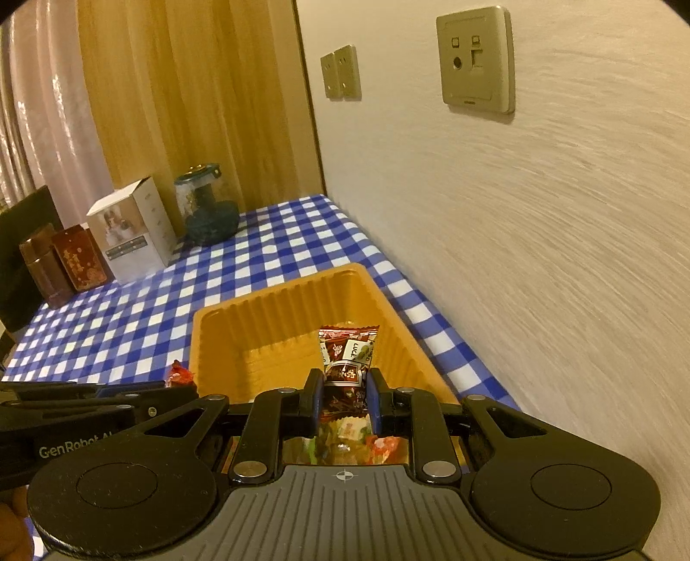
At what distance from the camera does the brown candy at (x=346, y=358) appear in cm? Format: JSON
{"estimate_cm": 14.6}
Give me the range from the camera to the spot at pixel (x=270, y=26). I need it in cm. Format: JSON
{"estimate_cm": 52.2}
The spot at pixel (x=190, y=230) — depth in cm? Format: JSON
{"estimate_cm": 64.1}
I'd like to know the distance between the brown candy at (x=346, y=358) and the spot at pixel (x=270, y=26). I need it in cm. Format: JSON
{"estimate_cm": 76.4}
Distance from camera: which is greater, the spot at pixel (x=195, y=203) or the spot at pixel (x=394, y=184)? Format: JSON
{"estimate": "spot at pixel (x=195, y=203)"}
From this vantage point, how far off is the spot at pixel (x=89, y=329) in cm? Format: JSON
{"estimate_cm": 49.7}
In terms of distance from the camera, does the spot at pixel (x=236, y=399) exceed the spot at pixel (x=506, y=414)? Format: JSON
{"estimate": true}
